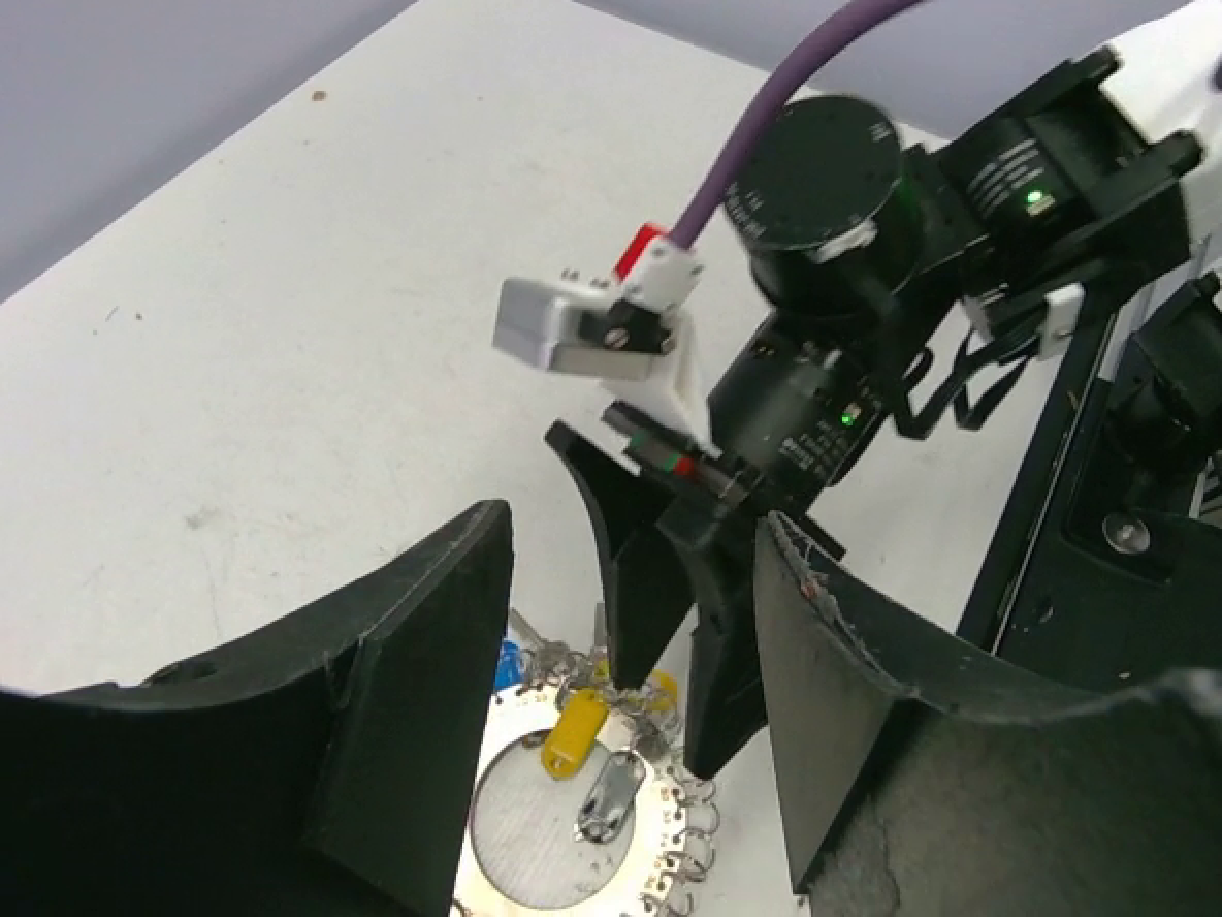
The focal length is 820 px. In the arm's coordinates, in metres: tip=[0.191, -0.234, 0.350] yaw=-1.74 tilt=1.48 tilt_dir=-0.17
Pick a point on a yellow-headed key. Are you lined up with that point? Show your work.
Yellow-headed key: at (570, 740)
Going straight down, the gripper lands at: (627, 820)
Error right in the image ≈ -0.033 m
Error up in the image ≈ 0.036 m
Image right, in the arm's axes = (cos(yaw), sin(yaw)) = (cos(-1.74), sin(-1.74)) = (-0.168, -0.986)
Image up, in the arm's axes = (-sin(yaw), cos(yaw)) = (0.986, -0.168)
Move = error right × image right + error up × image up = -0.033 × (-0.168, -0.986) + 0.036 × (0.986, -0.168) = (0.041, 0.026) m
New position = tip + move = (0.191, -0.234) + (0.041, 0.026) = (0.232, -0.208) m
Length of the move = √(0.041² + 0.026²) = 0.049 m
Lined up (within 0.02 m)? 0.049 ≥ 0.02, so no
